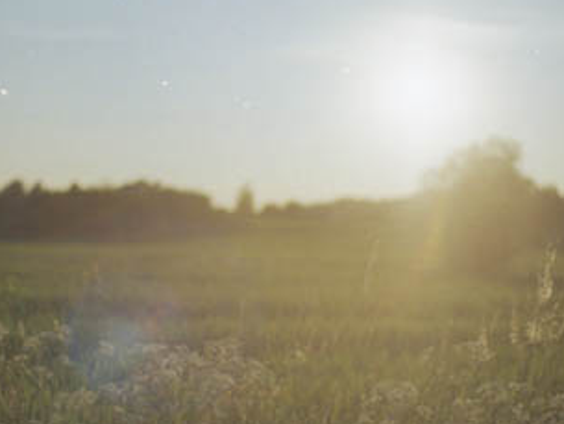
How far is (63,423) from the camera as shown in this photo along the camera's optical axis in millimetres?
4833

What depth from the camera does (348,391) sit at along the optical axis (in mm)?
6813

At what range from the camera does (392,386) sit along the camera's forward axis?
18.6 ft

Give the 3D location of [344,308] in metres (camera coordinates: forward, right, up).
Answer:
(15.22, 1.22, -1.88)

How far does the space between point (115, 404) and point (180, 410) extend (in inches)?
18.5

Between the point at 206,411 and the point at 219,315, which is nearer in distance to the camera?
the point at 206,411

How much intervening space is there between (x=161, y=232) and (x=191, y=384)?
56.0 metres

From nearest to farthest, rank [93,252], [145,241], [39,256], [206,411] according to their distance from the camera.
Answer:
[206,411]
[39,256]
[93,252]
[145,241]

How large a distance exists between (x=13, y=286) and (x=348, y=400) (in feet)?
39.3

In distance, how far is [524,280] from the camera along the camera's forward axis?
2657 centimetres

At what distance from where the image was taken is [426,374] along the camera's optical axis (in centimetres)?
742

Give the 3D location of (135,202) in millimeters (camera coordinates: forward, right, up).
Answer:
(62098, -11679, 712)

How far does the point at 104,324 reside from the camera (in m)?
11.3

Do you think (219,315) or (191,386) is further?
(219,315)

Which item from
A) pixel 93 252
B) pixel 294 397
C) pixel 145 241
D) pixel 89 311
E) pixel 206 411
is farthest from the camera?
pixel 145 241

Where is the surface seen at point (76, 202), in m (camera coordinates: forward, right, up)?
(61.29, -16.22, 0.71)

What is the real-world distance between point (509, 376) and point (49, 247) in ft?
130

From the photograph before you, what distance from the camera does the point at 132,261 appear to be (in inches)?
1177

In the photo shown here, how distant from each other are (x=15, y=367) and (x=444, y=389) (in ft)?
12.7

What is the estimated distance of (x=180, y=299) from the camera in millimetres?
15920

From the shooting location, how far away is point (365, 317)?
13.9m

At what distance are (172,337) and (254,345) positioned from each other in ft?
3.97
